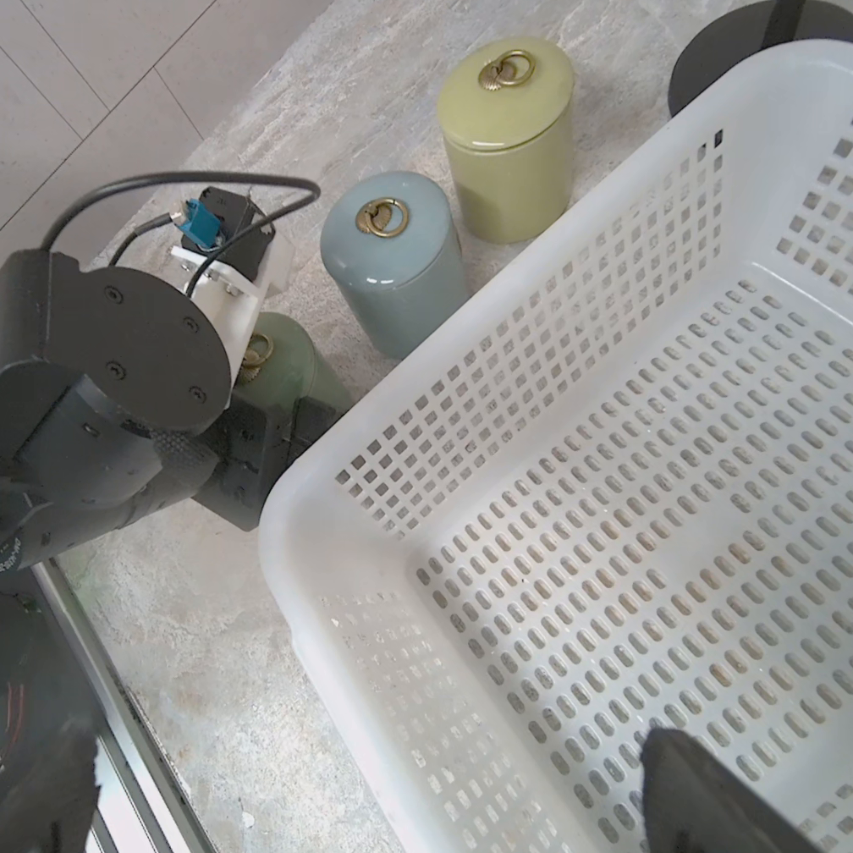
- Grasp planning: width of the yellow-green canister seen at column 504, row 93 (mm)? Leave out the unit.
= 74
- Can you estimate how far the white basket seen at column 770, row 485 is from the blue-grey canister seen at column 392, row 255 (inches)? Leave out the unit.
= 9.0
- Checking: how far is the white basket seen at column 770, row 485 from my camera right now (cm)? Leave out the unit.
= 29.7
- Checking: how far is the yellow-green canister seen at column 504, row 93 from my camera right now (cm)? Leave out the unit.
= 32.5
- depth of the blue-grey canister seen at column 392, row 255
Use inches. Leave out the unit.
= 12.5
